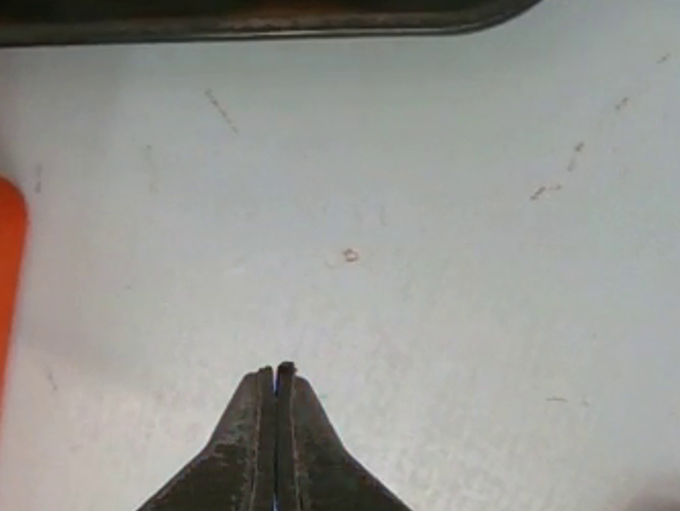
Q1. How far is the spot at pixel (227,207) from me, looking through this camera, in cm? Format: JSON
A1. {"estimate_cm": 26.8}

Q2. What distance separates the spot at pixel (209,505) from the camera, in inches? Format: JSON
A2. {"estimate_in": 3.5}

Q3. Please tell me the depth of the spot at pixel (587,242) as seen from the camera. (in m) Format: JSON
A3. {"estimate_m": 0.249}

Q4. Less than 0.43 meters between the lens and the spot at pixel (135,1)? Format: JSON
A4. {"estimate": true}

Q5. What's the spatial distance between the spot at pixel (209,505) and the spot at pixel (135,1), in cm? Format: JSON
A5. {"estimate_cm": 20.3}

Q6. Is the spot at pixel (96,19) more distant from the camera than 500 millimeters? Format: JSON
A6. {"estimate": false}

